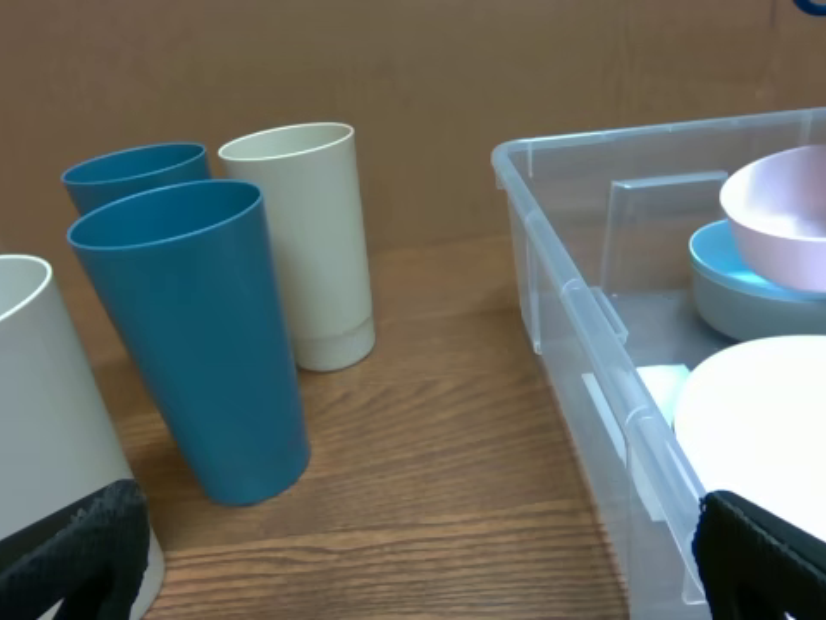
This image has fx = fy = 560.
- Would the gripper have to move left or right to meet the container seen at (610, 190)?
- right
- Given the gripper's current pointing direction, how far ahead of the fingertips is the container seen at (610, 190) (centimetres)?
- ~36.3cm
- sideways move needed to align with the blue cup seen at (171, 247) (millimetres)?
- left by 105mm
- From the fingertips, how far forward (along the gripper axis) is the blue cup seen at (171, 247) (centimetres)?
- ~14.8cm
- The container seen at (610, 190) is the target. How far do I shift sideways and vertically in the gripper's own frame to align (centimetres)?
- right by 14.3cm, down by 3.4cm
